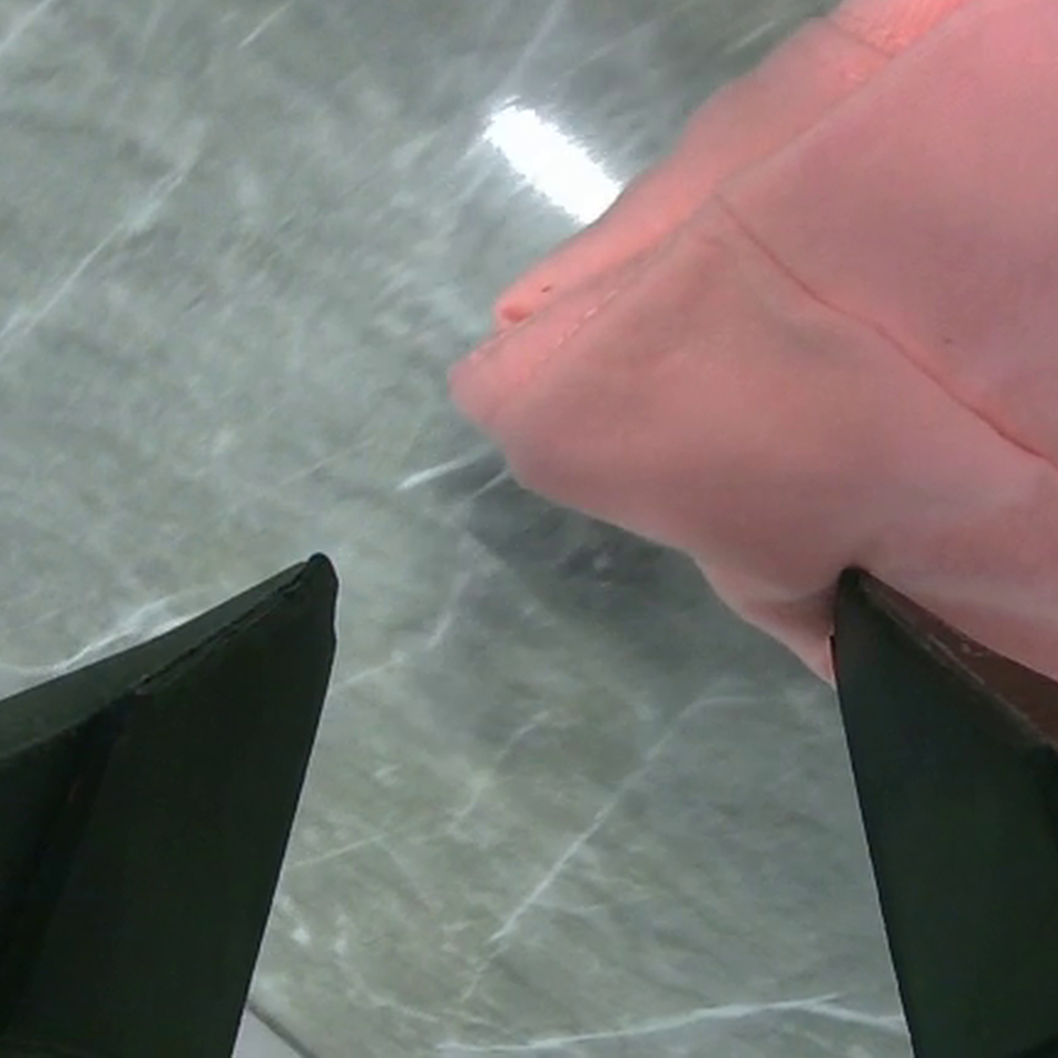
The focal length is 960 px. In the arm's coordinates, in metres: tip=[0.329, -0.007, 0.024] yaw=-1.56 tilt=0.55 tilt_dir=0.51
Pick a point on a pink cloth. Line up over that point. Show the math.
Pink cloth: at (1002, 308)
Where the gripper would land: (614, 541)
Gap right in the picture ≈ 0.055 m
Gap up in the picture ≈ 0.046 m
Picture right, in the arm's axes = (cos(yaw), sin(yaw)) = (cos(-1.56), sin(-1.56)) = (0.011, -1.000)
Picture up, in the arm's axes = (-sin(yaw), cos(yaw)) = (1.000, 0.011)
Move = gap right × picture right + gap up × picture up = 0.055 × (0.011, -1.000) + 0.046 × (1.000, 0.011) = (0.047, -0.054) m
New position = tip + move = (0.329, -0.007) + (0.047, -0.054) = (0.376, -0.061) m
Distance to move = √(0.047² + (-0.054)²) = 0.072 m
Already lined up (within 0.02 m)? 0.072 ≥ 0.02, so no
